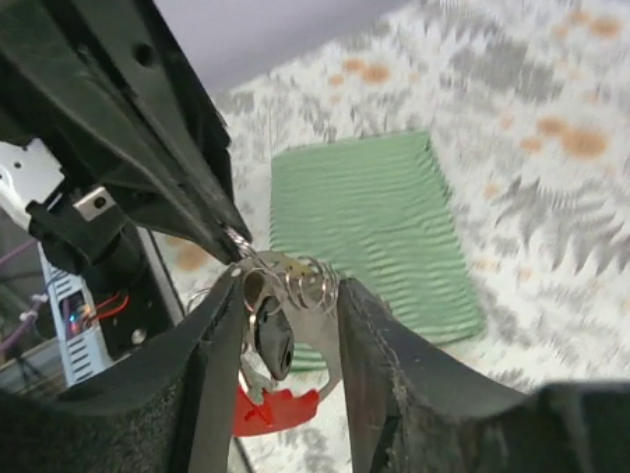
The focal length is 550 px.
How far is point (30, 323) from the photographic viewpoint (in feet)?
1.924

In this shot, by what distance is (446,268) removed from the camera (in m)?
0.530

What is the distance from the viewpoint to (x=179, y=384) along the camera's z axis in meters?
0.079

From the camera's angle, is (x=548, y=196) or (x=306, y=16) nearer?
(x=548, y=196)

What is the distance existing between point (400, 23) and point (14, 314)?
25.50 inches

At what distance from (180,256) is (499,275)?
1.104 feet

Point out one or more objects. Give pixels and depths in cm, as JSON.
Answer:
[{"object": "dark key", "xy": [273, 334], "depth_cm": 19.7}]

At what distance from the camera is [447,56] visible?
738 millimetres

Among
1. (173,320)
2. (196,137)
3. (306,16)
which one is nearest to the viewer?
(196,137)

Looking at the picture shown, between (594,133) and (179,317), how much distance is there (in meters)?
0.496

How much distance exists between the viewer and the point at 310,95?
737 millimetres

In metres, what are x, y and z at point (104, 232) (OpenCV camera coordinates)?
(-0.196, -0.004, 0.500)

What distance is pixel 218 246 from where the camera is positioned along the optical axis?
19.0 centimetres

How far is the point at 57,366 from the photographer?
55.5 cm

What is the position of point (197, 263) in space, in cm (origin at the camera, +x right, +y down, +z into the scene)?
(-13.0, 2.9, 60.0)

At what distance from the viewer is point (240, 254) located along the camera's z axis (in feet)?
0.629

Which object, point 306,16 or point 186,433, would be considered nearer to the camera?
point 186,433

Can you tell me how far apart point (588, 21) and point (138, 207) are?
0.718 metres
